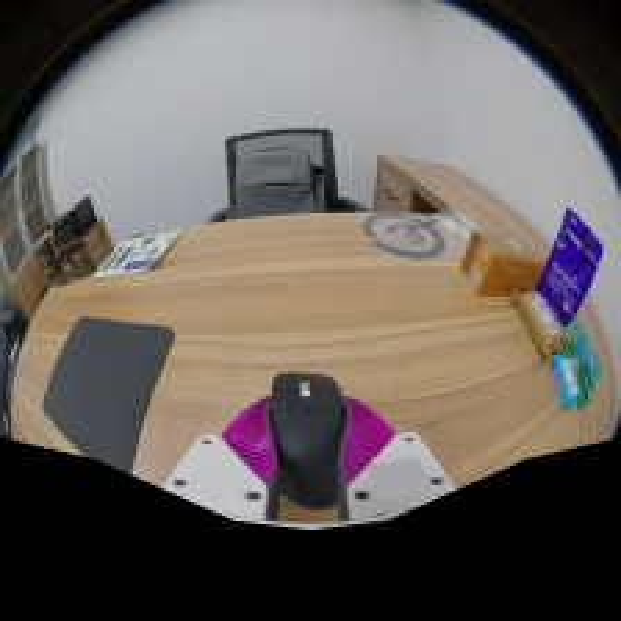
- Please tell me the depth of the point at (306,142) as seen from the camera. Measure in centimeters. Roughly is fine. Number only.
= 79
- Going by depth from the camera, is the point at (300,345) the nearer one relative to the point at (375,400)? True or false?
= false
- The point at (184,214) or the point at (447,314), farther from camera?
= point at (184,214)
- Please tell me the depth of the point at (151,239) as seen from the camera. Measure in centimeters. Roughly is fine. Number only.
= 44
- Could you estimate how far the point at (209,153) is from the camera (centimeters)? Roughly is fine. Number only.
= 121
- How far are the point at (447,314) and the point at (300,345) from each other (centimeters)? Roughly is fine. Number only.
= 19
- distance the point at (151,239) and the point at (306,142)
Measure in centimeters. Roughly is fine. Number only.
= 70
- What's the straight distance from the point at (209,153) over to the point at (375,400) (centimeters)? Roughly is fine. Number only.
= 163
